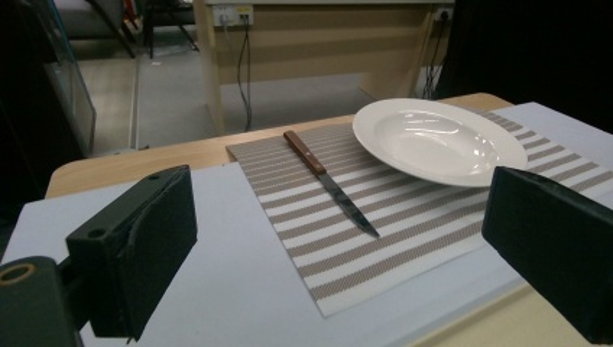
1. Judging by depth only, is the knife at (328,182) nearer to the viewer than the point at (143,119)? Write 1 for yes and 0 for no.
1
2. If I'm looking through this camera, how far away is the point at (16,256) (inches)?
Estimated at 10.4 in.
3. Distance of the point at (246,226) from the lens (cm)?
Maybe 30.6 cm.
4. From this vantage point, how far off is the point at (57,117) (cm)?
I'd estimate 111.0 cm.
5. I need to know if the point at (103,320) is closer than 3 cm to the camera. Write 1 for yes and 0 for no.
0
